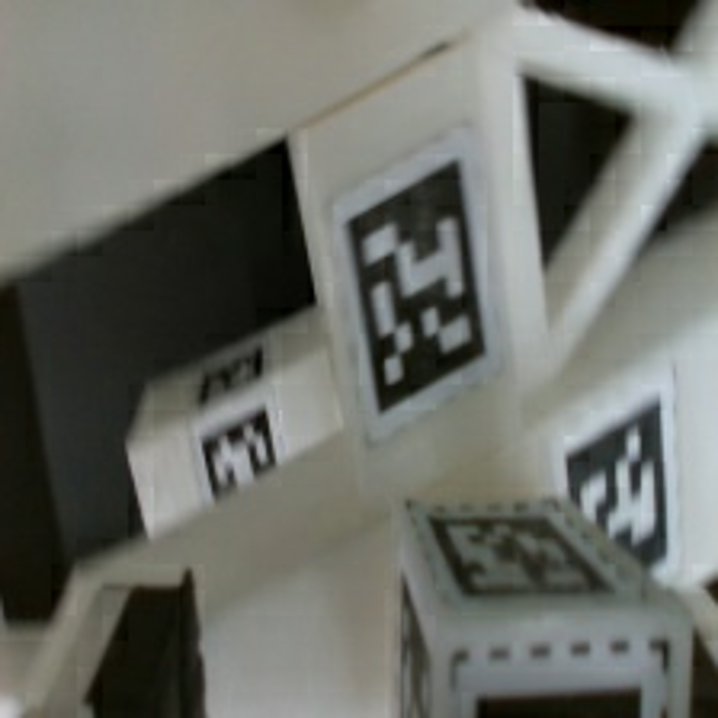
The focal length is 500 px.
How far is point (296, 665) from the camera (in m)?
0.109
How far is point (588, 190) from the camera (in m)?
0.174
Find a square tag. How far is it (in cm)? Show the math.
Pixel: (411, 238)
Edges: (348, 290), (485, 277)
Size in pixels = √((485 − 348)² + (290 − 277)²) = 138 px
True size ≈ 2.6 cm
Depth = focal length × true size ÷ size in pixels = 500 × 2.6 ÷ 138 = 9.4 cm
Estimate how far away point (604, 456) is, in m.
0.110
